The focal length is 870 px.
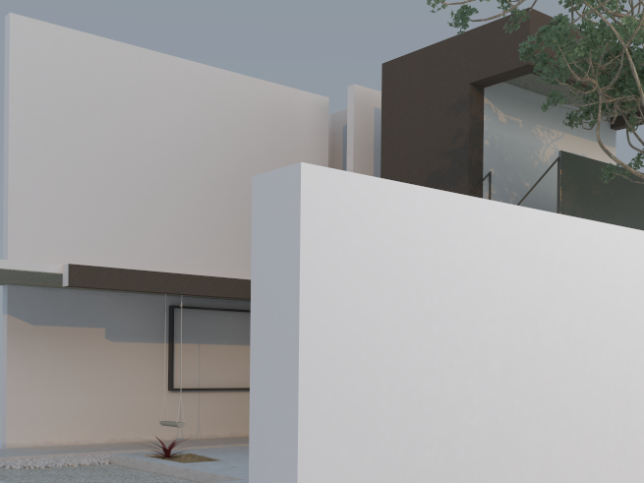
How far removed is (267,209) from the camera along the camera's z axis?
17.4ft

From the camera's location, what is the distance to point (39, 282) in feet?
36.8

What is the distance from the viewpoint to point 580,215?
1194 cm

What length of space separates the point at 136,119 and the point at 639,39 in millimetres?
7181

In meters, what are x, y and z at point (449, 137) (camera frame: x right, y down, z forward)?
(1.80, -1.44, 12.66)

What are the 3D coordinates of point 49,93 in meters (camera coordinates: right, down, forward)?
(-3.74, -2.00, 12.27)

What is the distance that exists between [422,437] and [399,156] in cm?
828

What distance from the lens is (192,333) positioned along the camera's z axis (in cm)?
1325

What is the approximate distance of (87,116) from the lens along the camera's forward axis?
1259 cm

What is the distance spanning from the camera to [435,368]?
5665 mm

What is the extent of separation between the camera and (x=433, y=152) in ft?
42.2

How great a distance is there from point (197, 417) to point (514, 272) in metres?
8.01

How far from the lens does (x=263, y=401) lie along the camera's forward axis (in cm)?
516

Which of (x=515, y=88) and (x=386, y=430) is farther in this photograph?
(x=515, y=88)

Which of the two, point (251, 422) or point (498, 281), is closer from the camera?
point (251, 422)

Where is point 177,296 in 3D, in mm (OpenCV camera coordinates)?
(-2197, 830, 13184)

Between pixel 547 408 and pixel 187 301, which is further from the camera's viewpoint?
pixel 187 301

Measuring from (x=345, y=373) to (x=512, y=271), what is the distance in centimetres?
174

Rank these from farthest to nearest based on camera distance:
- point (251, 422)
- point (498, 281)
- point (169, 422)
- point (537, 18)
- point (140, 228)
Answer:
point (140, 228) → point (537, 18) → point (169, 422) → point (498, 281) → point (251, 422)

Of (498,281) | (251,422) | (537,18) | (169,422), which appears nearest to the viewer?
(251,422)

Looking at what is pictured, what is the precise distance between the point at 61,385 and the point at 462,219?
7722 mm

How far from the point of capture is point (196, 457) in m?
9.62

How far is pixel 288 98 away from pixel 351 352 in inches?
404
